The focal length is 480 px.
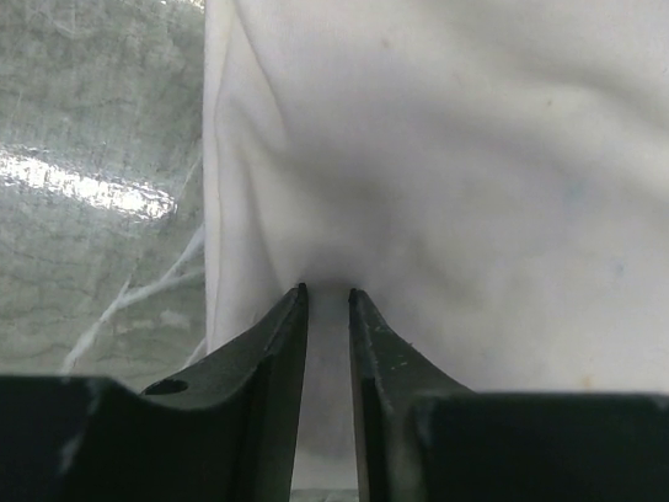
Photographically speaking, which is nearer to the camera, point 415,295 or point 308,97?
point 308,97

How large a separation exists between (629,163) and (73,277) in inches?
6.77

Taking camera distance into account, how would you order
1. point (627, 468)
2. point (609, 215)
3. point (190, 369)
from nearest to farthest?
point (627, 468) → point (190, 369) → point (609, 215)

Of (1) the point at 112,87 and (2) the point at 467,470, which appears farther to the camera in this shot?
(1) the point at 112,87

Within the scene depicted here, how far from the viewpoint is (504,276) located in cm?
15.4

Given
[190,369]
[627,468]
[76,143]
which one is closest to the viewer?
[627,468]

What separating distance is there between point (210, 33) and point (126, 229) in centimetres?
5.9

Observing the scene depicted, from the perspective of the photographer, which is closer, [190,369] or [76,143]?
[190,369]

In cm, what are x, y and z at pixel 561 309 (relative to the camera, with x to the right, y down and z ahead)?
(7.7, 2.0, 16.0)

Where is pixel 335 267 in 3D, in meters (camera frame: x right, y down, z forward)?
(0.000, 0.005, 0.148)

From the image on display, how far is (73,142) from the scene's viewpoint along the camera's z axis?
129 millimetres

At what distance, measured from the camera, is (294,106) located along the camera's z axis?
129 millimetres

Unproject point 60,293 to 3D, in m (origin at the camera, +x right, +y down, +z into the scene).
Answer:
(-0.080, 0.012, 0.143)

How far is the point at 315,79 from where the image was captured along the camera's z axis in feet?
0.42

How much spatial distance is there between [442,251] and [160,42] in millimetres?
98

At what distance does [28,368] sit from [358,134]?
0.12 m

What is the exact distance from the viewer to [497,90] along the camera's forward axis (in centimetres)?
13.4

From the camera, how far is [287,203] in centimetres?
13.9

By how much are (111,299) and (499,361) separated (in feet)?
0.42

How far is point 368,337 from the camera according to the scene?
10.2 cm

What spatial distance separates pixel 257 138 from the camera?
132mm

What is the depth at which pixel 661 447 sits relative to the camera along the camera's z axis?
0.102 feet

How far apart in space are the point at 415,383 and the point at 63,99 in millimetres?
113
